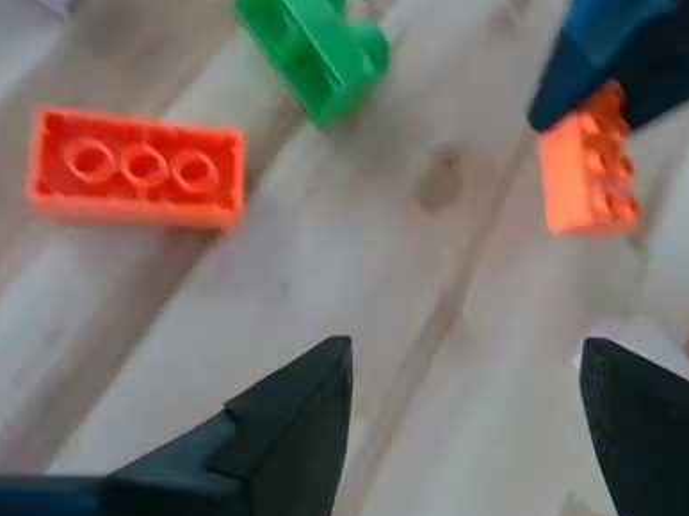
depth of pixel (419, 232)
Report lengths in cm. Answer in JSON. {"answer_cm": 25.0}
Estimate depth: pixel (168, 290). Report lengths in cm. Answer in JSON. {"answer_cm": 21.7}
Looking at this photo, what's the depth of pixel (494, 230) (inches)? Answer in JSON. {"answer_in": 10.3}
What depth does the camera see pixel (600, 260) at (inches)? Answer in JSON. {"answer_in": 10.7}
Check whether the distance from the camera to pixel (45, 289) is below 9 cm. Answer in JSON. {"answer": false}
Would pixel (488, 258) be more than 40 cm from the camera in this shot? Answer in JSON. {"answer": false}
